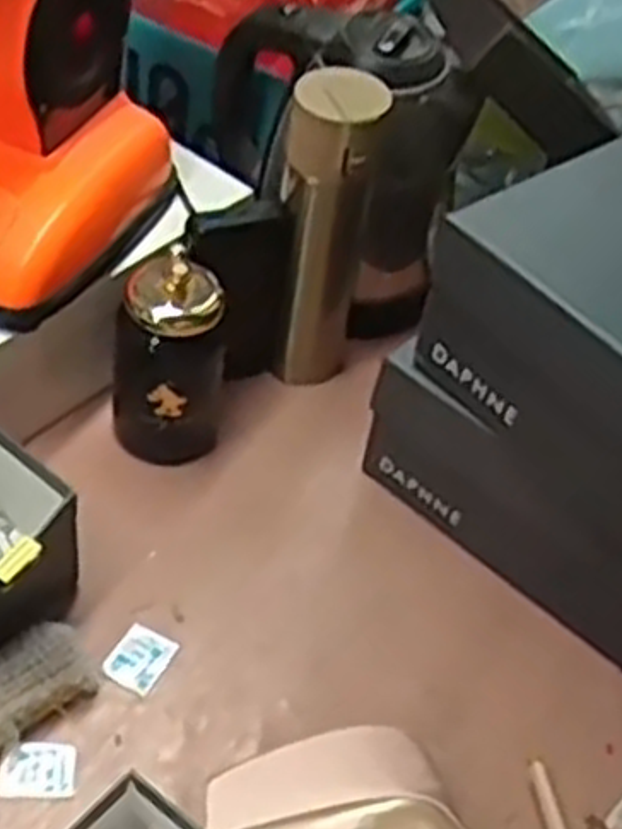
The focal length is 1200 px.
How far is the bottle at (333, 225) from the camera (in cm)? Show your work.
Opposite edges: (345, 66), (287, 384)
Actual size ≈ 23.5 cm
Size in pixels = √((345 − 287)² + (384 − 66)²) = 323 px
Depth = focal length × actual size / size in pixels = 1200 × 23.5 / 323 = 87.3 cm
